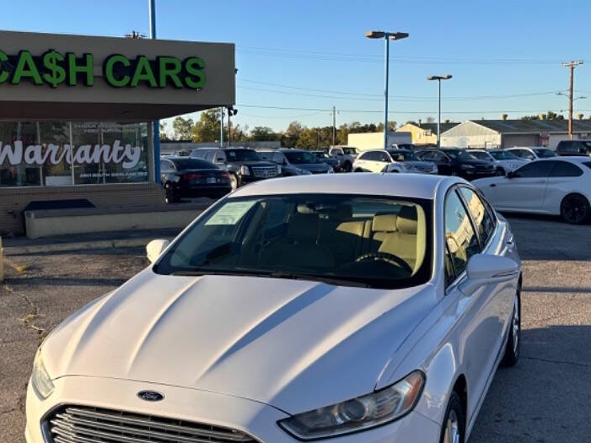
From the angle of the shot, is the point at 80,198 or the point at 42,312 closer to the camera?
the point at 42,312

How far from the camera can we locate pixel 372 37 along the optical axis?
32.7 metres

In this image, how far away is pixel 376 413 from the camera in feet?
9.27

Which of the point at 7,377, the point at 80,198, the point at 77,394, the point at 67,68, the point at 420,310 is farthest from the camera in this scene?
the point at 80,198

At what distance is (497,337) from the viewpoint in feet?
16.5

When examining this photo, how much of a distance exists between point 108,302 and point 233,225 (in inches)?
47.1

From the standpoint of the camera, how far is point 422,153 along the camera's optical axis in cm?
3721

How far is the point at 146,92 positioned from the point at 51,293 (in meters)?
6.45

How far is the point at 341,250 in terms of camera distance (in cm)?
427

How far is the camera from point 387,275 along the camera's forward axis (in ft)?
12.9

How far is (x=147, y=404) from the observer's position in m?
2.72

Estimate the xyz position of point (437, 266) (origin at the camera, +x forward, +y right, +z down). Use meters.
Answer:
(3.96, 0.74, 0.24)

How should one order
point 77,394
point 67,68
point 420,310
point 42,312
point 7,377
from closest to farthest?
point 77,394
point 420,310
point 7,377
point 42,312
point 67,68

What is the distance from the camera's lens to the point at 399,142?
7795 cm

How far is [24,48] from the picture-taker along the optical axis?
12.7m

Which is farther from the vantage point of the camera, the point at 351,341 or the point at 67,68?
the point at 67,68

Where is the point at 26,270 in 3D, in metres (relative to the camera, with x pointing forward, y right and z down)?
(10.27, -3.96, 0.72)

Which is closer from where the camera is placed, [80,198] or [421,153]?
[80,198]

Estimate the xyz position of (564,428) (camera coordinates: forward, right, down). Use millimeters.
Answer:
(4834, 1696, 1320)

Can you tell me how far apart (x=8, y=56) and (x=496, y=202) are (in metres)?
11.8

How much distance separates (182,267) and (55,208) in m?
11.6

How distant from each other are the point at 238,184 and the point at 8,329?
57.4 ft

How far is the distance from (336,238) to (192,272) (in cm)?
89
